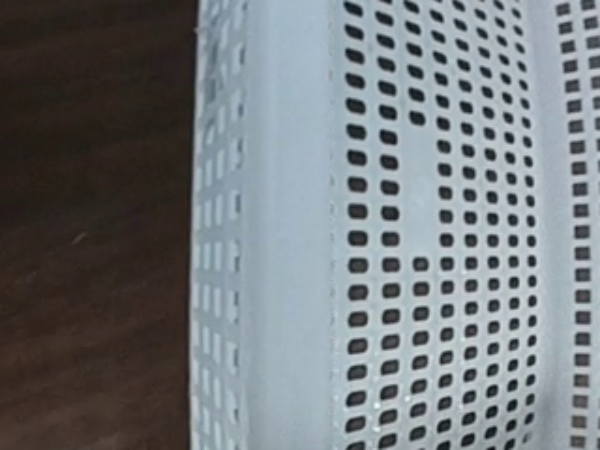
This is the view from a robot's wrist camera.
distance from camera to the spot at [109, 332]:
180 millimetres
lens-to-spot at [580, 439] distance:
263 millimetres
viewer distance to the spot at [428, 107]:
238 millimetres
